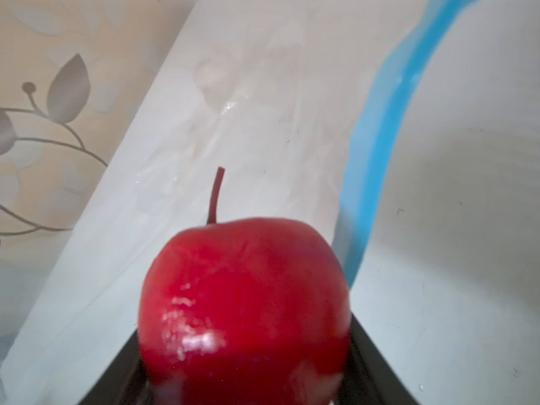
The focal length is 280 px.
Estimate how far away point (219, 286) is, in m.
0.064
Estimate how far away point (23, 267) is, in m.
0.472
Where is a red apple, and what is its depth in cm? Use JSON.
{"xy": [246, 316], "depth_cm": 6.1}
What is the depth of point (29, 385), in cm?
36.5
